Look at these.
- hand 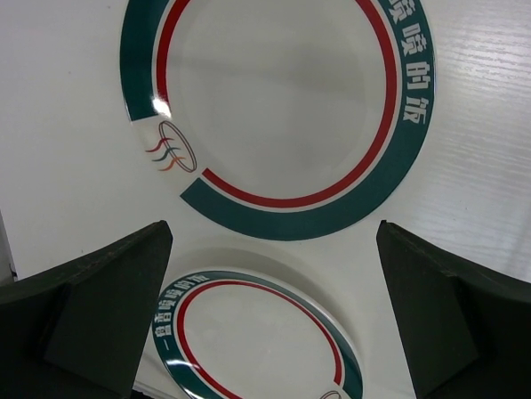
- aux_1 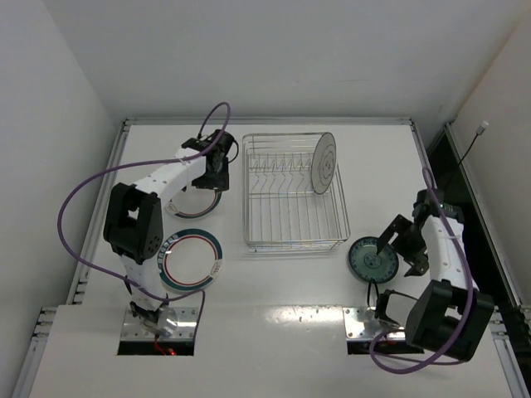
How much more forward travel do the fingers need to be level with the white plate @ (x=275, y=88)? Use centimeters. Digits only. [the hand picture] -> 10.9
